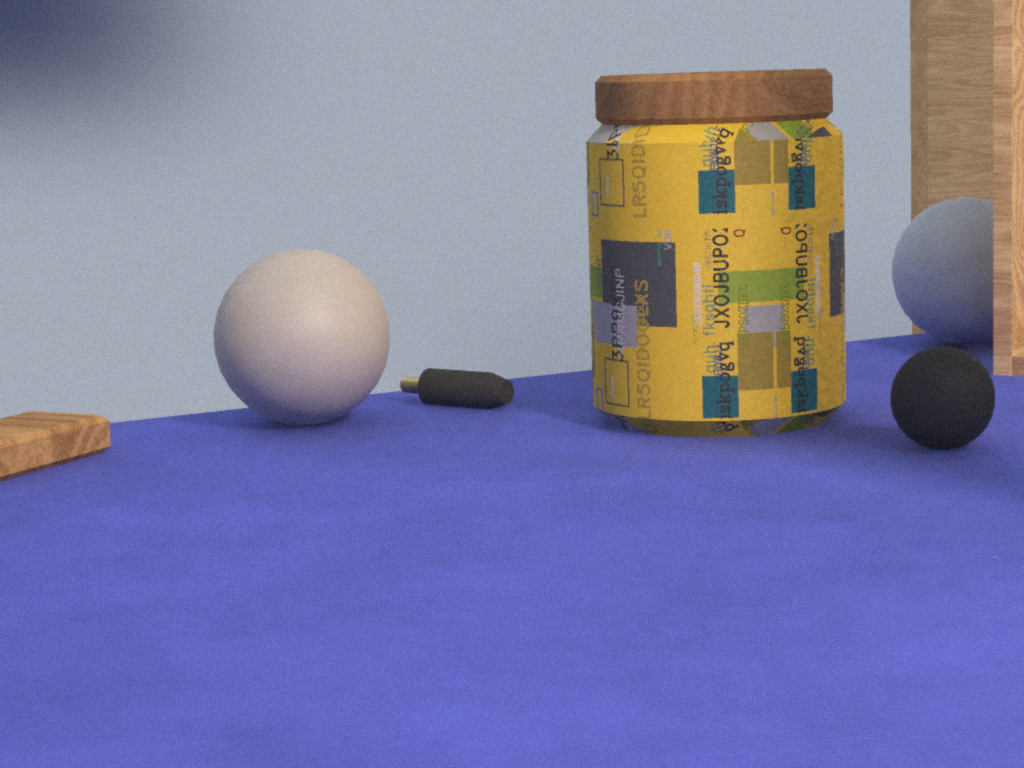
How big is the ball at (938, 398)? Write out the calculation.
True span ≈ 2.9 cm
Opposite edges: (890, 398), (994, 398)
Span in pixels = 994 - 890 = 104 px
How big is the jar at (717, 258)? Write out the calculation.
True span ≈ 10.8 cm
Opposite edges: (712, 72), (722, 436)
Span in pixels = sqrt((722 - 712)^2 + (436 - 72)^2) = 364 px
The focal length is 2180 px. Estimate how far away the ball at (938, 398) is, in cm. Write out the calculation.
Depth = focal length * true span / span in pixels = 2180 * 2.9 / 104 = 60.8 cm
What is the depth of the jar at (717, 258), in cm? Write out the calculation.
Depth = focal length * true span / span in pixels = 2180 * 10.8 / 364 = 64.7 cm
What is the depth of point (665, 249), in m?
0.648
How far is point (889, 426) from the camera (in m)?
0.668
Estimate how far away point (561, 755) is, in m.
0.361
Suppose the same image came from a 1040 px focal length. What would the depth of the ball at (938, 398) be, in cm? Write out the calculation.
Depth = focal length * true span / span in pixels = 1040 * 2.9 / 104 = 29.0 cm
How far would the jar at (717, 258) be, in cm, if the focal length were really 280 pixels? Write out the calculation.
Depth = focal length * true span / span in pixels = 280 * 10.8 / 364 = 8.3 cm
